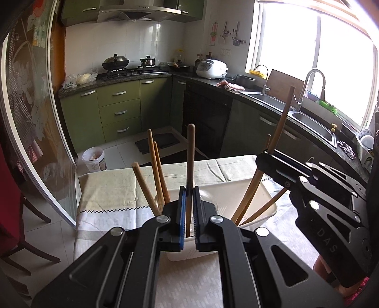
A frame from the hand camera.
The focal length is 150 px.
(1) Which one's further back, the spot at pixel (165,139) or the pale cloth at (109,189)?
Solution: spot at pixel (165,139)
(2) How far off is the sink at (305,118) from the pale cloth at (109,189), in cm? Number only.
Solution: 132.1
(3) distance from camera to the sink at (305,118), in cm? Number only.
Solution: 86.2
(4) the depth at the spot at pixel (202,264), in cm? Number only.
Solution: 21.7
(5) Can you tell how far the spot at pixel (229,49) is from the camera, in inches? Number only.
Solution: 52.6
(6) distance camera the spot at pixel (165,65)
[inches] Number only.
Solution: 68.1
